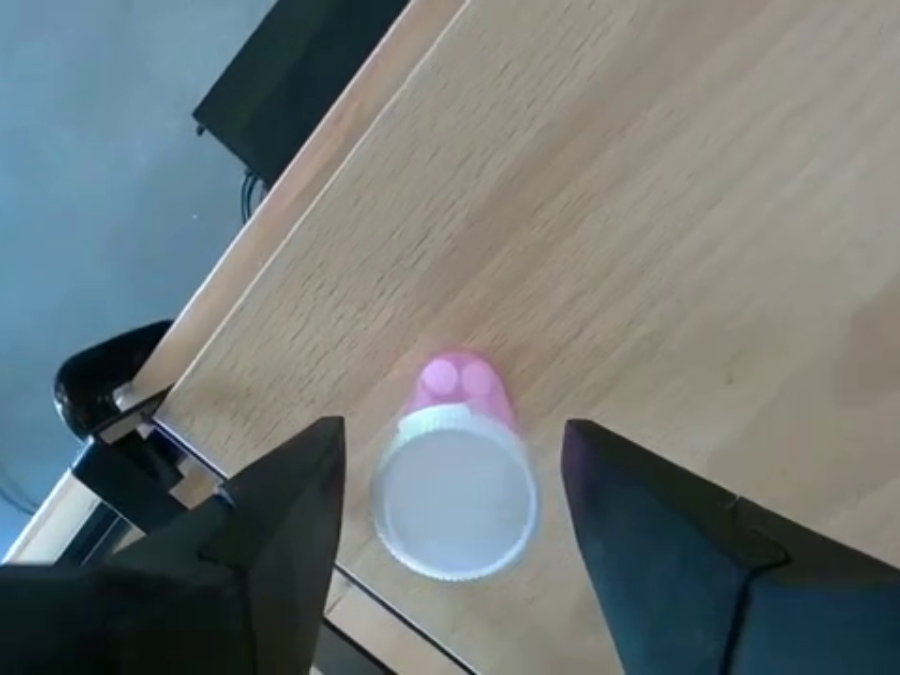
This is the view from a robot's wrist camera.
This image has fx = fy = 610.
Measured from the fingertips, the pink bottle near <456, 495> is 0.7 inches away.
